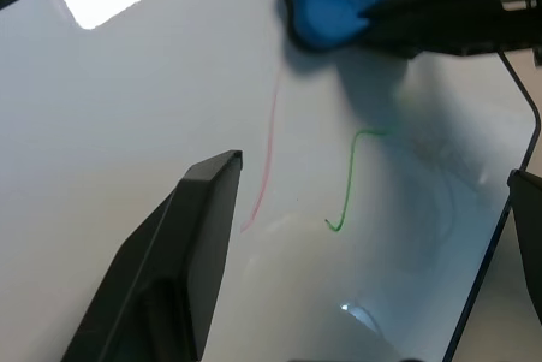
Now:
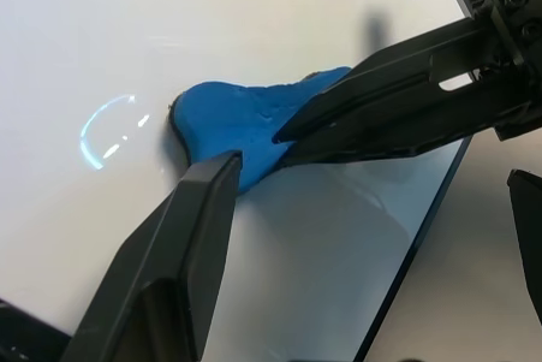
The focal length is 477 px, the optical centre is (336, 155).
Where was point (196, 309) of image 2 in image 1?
on the gripper
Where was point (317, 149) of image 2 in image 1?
moved
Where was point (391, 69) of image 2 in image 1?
moved
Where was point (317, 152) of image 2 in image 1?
moved
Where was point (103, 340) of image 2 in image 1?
on the gripper
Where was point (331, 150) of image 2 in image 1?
moved
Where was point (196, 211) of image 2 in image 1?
on the gripper
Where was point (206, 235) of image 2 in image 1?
on the gripper
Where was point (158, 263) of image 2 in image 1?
on the gripper
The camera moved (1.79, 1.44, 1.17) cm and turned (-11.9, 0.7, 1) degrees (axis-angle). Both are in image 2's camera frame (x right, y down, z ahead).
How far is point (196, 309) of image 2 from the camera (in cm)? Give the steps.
Match in image 1: it moves with the camera, so can't triangulate
Depth by eye ≈ 8.4 cm
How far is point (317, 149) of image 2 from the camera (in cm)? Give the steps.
Match in image 1: it moved, so can't triangulate
Depth by eye ≈ 16.9 cm
